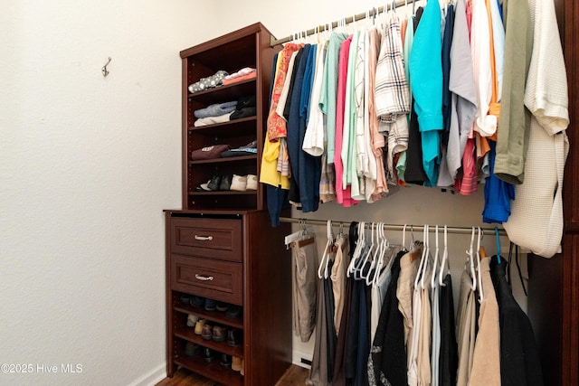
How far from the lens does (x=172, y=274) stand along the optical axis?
57.9 inches

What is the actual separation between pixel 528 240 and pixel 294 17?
168cm

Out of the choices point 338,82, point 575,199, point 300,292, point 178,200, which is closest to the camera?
point 575,199

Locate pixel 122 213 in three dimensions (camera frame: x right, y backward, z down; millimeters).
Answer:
(-861, -1292, 107)

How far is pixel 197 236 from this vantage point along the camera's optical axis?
138cm

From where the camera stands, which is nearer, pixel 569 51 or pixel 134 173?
pixel 569 51

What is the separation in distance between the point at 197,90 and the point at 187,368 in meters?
1.67

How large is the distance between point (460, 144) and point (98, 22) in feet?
5.44

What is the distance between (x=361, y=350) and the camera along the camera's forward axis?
3.58 ft

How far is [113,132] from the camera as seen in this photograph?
1252 millimetres

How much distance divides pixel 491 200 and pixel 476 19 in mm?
602

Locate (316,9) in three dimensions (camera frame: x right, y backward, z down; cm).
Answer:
(16, -154, -113)

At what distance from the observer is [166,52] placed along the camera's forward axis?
1512 millimetres

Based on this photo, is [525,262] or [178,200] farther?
[178,200]

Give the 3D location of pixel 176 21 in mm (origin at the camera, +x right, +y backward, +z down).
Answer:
(-710, -1580, -1084)

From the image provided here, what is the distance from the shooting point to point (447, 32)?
0.87 meters

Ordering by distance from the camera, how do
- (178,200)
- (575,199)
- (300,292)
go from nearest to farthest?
(575,199) → (300,292) → (178,200)

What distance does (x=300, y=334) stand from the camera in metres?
1.35

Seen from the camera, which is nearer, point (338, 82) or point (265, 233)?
point (338, 82)

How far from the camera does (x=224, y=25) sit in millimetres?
1874

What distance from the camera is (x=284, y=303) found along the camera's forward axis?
1513 mm

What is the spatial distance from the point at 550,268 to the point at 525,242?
0.20 metres

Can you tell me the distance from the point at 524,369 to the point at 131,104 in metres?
1.94
